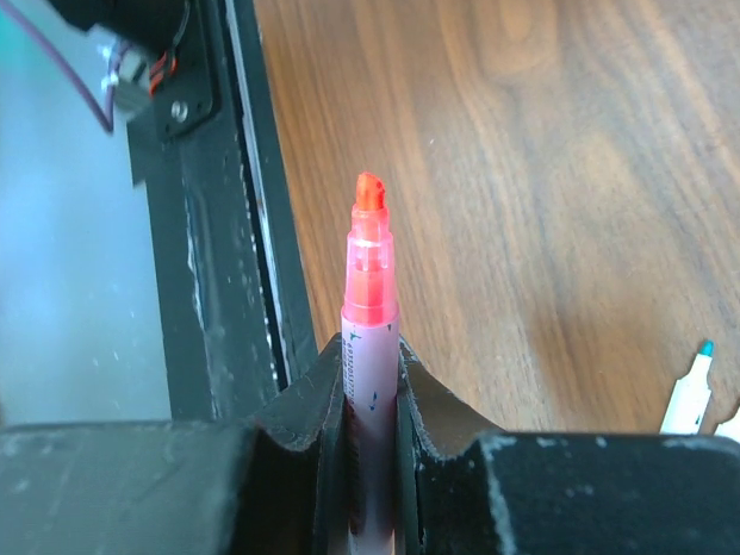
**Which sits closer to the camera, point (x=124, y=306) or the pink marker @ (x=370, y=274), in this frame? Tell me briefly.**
Between point (x=124, y=306) and the pink marker @ (x=370, y=274), the lens is nearest to the pink marker @ (x=370, y=274).

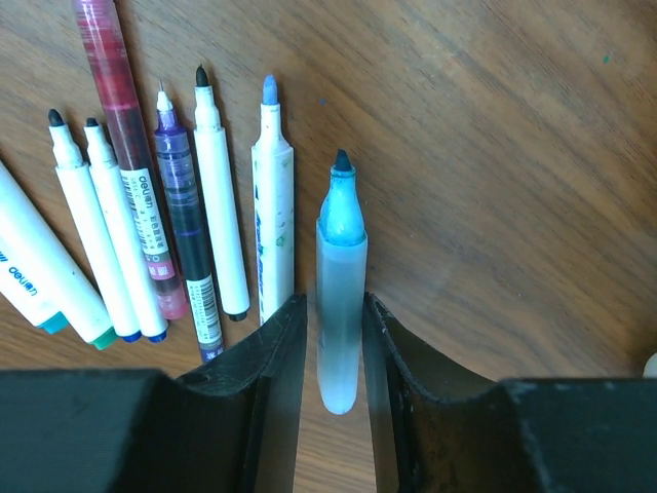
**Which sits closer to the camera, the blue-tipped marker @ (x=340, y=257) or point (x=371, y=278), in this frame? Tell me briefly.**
Between the blue-tipped marker @ (x=340, y=257) and point (x=371, y=278), the lens is nearest to the blue-tipped marker @ (x=340, y=257).

